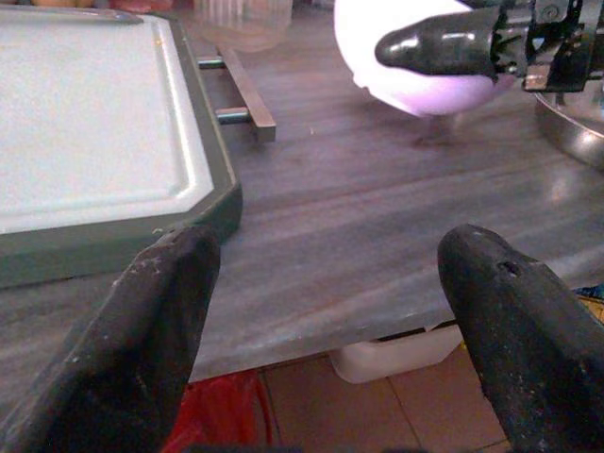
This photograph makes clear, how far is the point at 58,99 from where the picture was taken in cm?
19.6

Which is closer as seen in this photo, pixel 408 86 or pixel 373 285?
pixel 373 285

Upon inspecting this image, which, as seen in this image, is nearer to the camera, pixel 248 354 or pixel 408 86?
pixel 248 354

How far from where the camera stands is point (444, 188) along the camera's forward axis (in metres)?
0.216

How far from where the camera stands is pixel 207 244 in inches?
3.69

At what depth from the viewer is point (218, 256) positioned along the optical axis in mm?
103

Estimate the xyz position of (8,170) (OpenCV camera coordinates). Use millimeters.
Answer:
(-117, -23, 150)

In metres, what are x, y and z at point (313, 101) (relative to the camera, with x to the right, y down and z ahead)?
(0.006, -0.090, 0.272)

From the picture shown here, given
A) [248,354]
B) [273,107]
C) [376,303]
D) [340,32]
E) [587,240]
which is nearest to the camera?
[248,354]

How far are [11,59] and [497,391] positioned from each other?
28.4cm

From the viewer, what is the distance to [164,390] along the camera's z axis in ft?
0.224

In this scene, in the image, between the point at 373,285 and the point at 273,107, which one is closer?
the point at 373,285

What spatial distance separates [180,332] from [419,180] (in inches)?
6.89

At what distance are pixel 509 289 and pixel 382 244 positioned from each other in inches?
4.12

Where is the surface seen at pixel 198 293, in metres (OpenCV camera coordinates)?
(-0.024, 0.015, 0.086)

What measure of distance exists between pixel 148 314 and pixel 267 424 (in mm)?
660

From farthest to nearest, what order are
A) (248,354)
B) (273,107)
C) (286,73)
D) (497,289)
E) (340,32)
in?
1. (286,73)
2. (273,107)
3. (340,32)
4. (248,354)
5. (497,289)

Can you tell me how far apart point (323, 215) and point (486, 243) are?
103 mm

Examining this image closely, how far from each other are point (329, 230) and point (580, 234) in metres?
0.137

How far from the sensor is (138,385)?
0.061m

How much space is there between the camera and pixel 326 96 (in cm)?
28.2

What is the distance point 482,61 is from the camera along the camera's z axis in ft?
0.583

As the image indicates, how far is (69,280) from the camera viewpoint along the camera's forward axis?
0.137 metres
